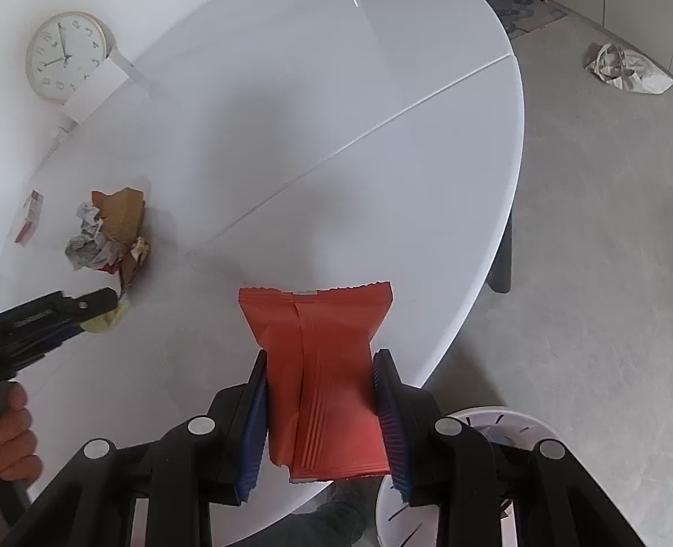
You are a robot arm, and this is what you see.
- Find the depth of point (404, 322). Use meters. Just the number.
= 0.207
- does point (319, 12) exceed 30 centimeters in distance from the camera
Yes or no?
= yes
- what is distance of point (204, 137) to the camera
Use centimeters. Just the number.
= 36.9
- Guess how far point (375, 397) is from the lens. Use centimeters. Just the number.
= 10.7
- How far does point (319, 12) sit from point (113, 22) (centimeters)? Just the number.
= 62.0
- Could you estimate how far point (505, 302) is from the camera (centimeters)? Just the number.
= 87.1
